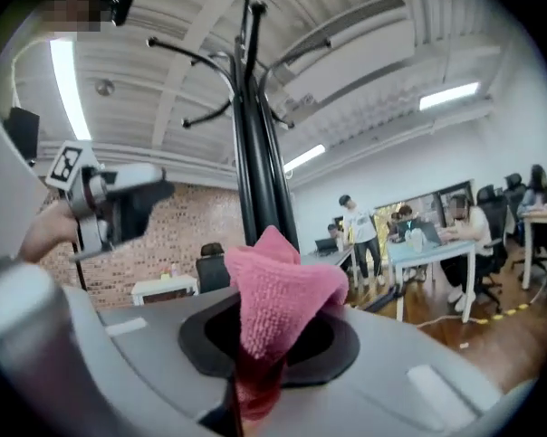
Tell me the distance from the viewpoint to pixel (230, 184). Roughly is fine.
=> 10 ft
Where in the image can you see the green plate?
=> Not in frame
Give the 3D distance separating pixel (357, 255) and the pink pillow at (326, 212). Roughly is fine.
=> Not in this picture
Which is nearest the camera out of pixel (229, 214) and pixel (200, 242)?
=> Pixel (200, 242)
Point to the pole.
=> (259, 185)
